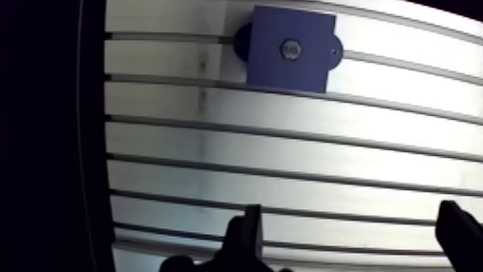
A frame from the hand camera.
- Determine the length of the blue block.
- 11.9 centimetres
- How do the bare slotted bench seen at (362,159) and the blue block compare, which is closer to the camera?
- The blue block
